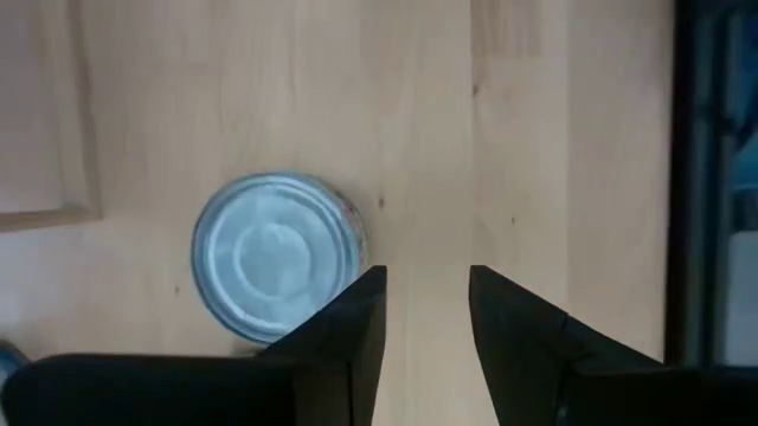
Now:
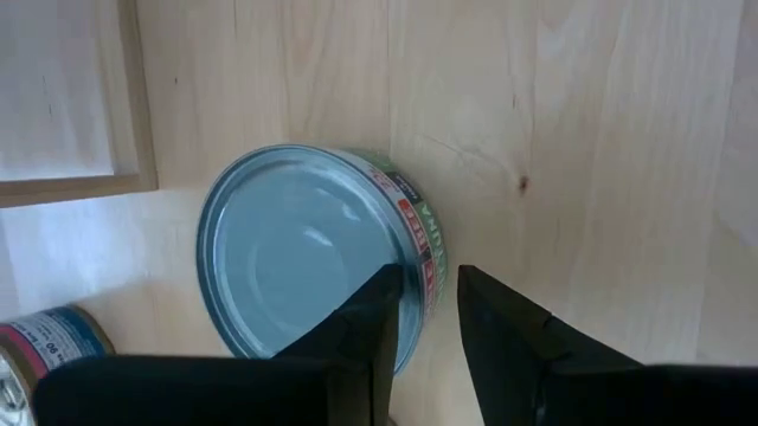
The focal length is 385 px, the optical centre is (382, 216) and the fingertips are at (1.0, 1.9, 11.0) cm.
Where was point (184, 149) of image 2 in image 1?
[131, 186]
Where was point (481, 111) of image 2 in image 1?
[356, 161]
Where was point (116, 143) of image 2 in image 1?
[65, 181]
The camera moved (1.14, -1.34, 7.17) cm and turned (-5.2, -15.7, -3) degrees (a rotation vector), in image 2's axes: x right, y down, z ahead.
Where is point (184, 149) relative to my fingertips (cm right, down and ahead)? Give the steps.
In image 1: (131, 186)
Lens distortion: small
With the camera's turn undone = (131, 186) rotated by (5.2, 15.7, 3) degrees = (262, 147)
Disparity in x = 262 - 184 = 78 px
Pixels from centre = 262 - 382 = -120 px
Depth = (focal length * move right - pixels from centre * move ahead) / disparity = (385 * 1.14 - (-120) * 7.17) / 78 = (438.9 - (-860.4)) / 78 = 1299.3 / 78 = 16.7 cm
Right of the camera = (x - centre x) * depth / focal length = (184 - 382) * 16.7 / 385 = -8.6 cm
Down from the camera = (y - centre y) * depth / focal length = (149 - 216) * 16.7 / 385 = -2.9 cm
Offset = (right, down, depth) - fingertips = (-8.6, -2.9, 16.7) - (1.0, 1.9, 11.0) = (-9.6, -4.8, 5.7) cm
Would closing now pinch that exact spot? no
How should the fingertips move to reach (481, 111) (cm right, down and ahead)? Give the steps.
In image 1: (356, 161)
Lens distortion: small
With the camera's turn undone = (356, 161) rotated by (5.2, 15.7, 3) degrees = (467, 125)
Disparity in x = 467 - 481 = -14 px
Pixels from centre = 467 - 382 = 85 px
Depth = (focal length * move right - pixels from centre * move ahead) / disparity = (385 * 1.14 - 85 * 7.17) / (-14) = (438.9 - 609.45) / (-14) = -170.55 / (-14) = 12.2 cm
Right of the camera = (x - centre x) * depth / focal length = (481 - 382) * 12.2 / 385 = 3.1 cm
Down from the camera = (y - centre y) * depth / focal length = (111 - 216) * 12.2 / 385 = -3.3 cm
Offset = (right, down, depth) - fingertips = (3.1, -3.3, 12.2) - (1.0, 1.9, 11.0) = (2.1, -5.2, 1.2) cm
Would closing now pinch that exact spot? no
